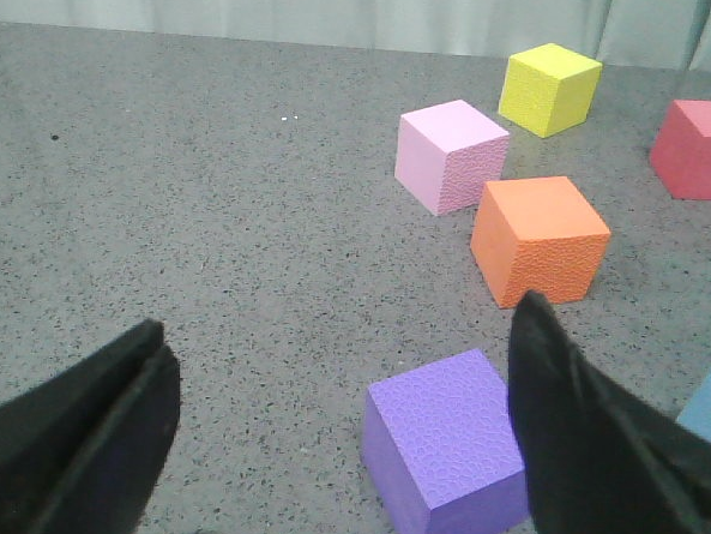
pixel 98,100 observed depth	58 cm
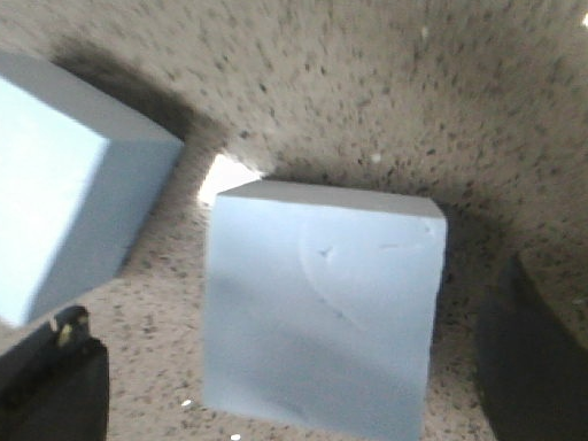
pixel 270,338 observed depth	15 cm
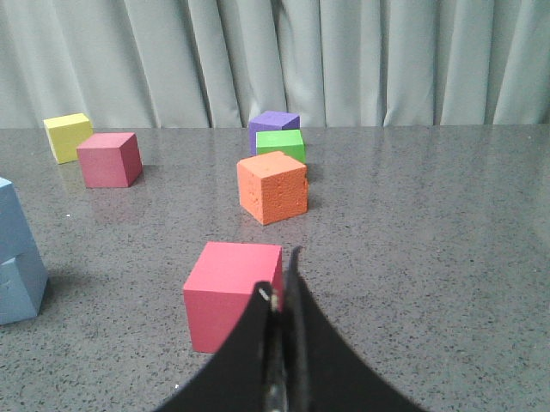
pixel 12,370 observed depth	32 cm
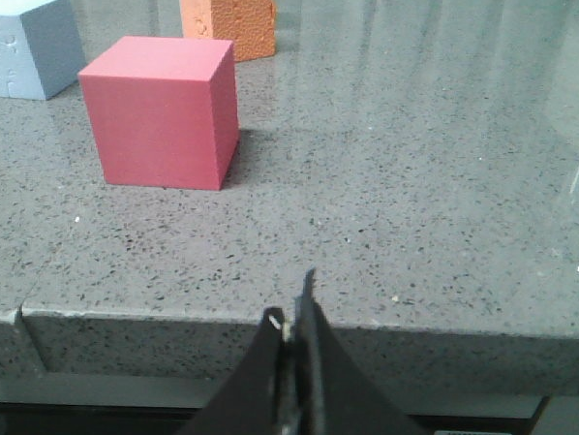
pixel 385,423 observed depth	7 cm
